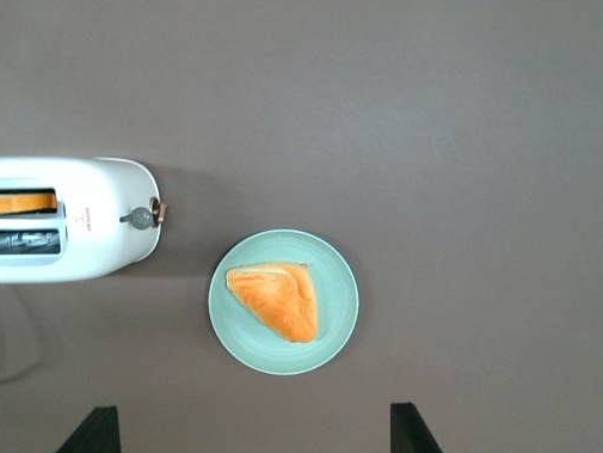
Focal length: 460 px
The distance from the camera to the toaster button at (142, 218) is 483 mm.
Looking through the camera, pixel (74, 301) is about 627 mm away.
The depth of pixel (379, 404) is 649 mm.
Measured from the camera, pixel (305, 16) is 596 mm away.
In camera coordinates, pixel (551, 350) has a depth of 647 mm.
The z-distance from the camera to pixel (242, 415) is 647 mm.
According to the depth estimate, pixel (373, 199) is 620 mm from the camera.
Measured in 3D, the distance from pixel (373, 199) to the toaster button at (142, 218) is 298 mm.
